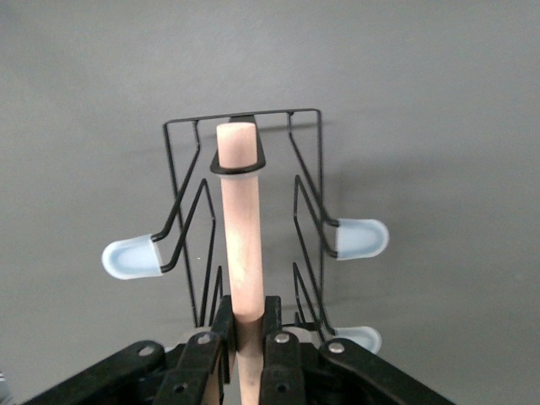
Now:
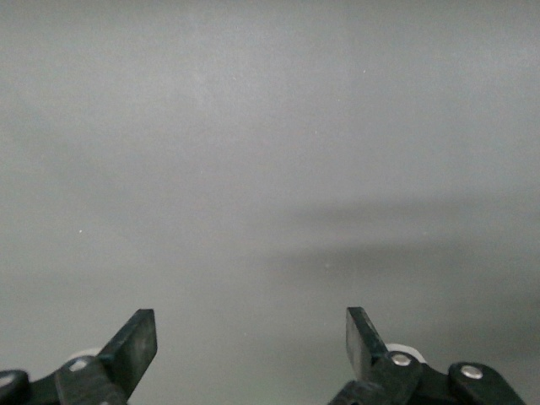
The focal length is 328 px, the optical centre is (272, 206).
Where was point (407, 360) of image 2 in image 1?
on the gripper
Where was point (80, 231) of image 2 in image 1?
[198, 259]
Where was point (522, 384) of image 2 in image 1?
out of view
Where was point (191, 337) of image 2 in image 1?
hidden
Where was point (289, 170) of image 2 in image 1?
[481, 160]
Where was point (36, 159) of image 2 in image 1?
[138, 171]
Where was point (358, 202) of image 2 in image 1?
out of view
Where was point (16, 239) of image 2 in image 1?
hidden
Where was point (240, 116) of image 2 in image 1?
[418, 92]
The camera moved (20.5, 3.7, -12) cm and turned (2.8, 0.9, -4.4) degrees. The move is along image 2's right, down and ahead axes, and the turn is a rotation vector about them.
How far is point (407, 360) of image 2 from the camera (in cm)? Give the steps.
Same point in image 1: it moves with the camera, so can't triangulate
Depth ≈ 10.2 cm
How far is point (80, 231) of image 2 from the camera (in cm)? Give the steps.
Same point in image 1: (198, 259)
Lens distortion: small
Without the rotation = (198, 259) rotated by (-2.8, -0.9, 4.4) degrees = (187, 270)
Parallax in x = 187 − 80 = 107 px
Pixels from centre = 187 − 272 = -85 px
Depth = (focal length × move right − pixels from centre × move ahead) ÷ parallax = (328 × 20.5 − (-85) × (-12)) ÷ 107 = (6724 − 1020) ÷ 107 = 5704 ÷ 107 = 53.3 cm
